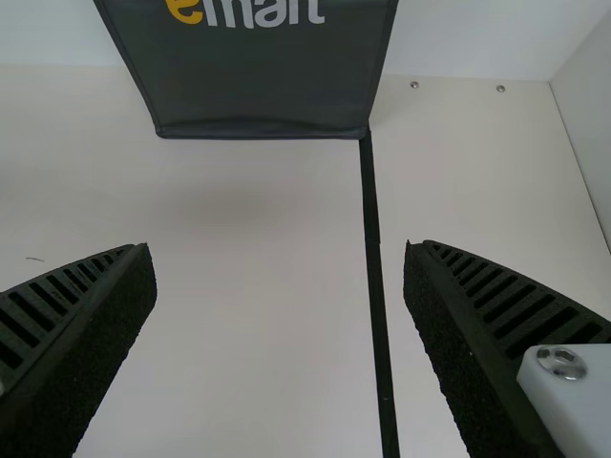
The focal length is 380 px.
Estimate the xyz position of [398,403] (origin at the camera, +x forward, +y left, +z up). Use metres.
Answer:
(0.396, -0.098, -0.185)

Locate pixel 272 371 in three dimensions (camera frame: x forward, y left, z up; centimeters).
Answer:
(40.3, 3.6, -15.4)

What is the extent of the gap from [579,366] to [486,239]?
0.46 meters

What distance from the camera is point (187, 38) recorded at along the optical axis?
0.38m

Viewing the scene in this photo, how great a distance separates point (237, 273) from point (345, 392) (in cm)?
18.0

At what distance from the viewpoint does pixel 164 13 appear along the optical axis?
13.95 inches

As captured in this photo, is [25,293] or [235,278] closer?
[25,293]

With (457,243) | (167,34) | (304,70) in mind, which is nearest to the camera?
(167,34)

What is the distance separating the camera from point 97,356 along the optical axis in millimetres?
82

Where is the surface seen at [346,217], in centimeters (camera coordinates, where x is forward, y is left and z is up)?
(48.7, -5.1, 1.5)

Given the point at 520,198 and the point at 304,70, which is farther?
the point at 520,198

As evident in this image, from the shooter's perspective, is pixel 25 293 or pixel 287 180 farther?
pixel 287 180

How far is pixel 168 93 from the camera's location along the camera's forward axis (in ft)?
1.50

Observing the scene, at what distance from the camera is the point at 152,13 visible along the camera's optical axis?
1.167ft

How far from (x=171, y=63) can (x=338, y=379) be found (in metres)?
0.39

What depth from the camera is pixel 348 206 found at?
1.620ft

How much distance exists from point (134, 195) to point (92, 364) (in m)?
0.45

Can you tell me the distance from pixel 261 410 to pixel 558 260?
16.04 inches

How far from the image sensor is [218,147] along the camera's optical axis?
525 mm

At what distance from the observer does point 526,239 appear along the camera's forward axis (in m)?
0.49

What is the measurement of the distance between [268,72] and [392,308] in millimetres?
306

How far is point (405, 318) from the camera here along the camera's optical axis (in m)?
0.43

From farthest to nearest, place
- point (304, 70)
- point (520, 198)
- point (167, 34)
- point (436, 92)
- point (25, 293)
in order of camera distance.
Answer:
point (436, 92) > point (520, 198) > point (304, 70) > point (167, 34) > point (25, 293)
